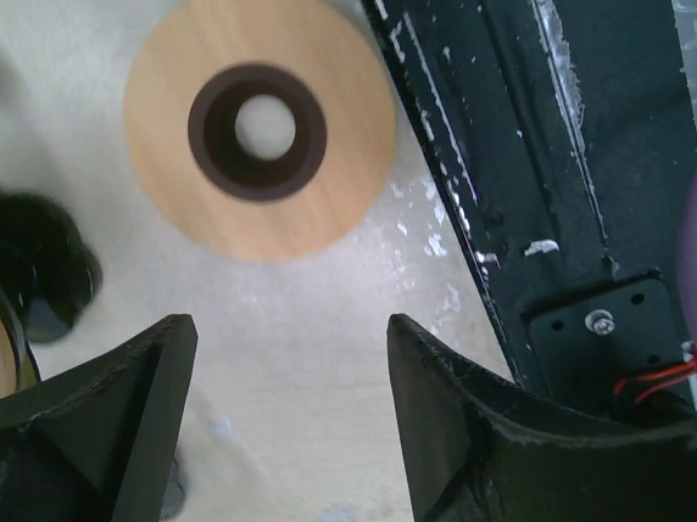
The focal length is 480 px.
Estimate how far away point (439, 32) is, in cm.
20.7
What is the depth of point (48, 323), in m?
0.265
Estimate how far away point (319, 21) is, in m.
0.189
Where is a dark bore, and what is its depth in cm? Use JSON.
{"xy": [251, 178], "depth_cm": 22.1}
